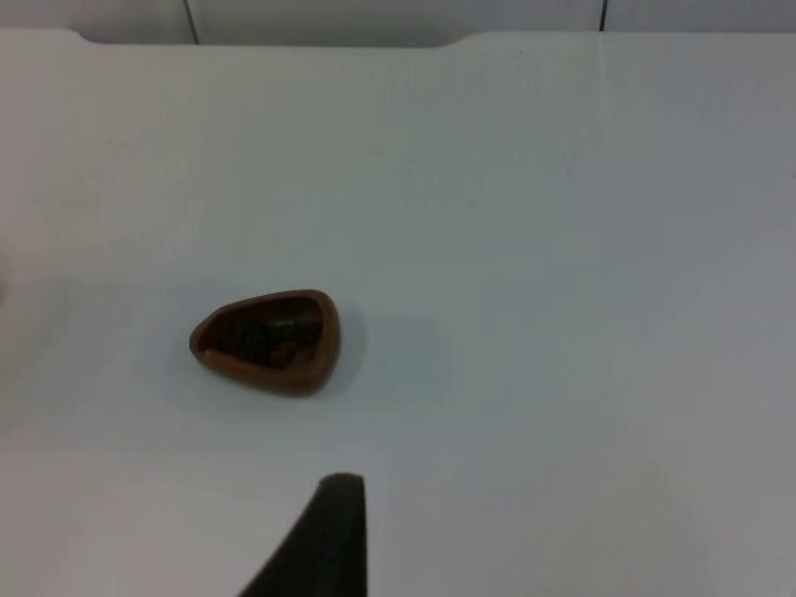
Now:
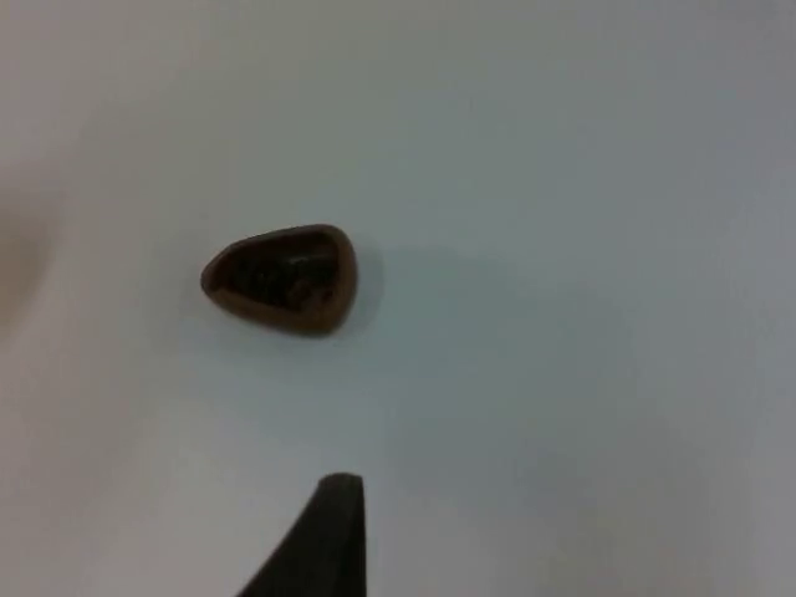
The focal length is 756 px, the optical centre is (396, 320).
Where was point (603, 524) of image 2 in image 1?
[579, 576]
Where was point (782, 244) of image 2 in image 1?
[743, 310]
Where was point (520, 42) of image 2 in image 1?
[495, 127]
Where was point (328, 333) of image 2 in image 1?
[313, 392]
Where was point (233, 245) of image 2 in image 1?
[222, 308]
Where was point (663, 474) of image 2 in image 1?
[636, 527]
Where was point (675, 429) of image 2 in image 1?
[647, 484]
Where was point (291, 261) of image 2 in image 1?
[277, 324]
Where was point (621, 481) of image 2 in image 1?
[596, 534]
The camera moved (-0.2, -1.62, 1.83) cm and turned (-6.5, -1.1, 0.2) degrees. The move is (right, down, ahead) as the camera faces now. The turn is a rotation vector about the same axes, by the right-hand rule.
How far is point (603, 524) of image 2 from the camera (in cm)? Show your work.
In image 1: (579, 576)
Lens distortion: small
Without the rotation = (579, 576) rotated by (6.5, 1.1, -0.2) degrees = (589, 484)
Shift in y = 484 - 524 = -40 px
Pixels from centre = 484 - 320 = 164 px
Depth = (focal length · move down - pixels from centre · move ahead) / shift = (756 · (-1.62) - 164 · 1.83) / (-40) = (-1224.72 - 300.12) / (-40) = -1524.84 / (-40) = 38.1 cm
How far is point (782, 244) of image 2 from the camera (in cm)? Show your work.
In image 1: (743, 310)
Lens distortion: small
Without the rotation = (743, 310) rotated by (6.5, 1.1, -0.2) degrees = (763, 222)
Shift in y = 222 - 244 = -22 px
Pixels from centre = 222 - 320 = -98 px
Depth = (focal length · move down - pixels from centre · move ahead) / shift = (756 · (-1.62) - (-98) · 1.83) / (-22) = (-1224.72 - (-179.34)) / (-22) = -1045.38 / (-22) = 47.5 cm
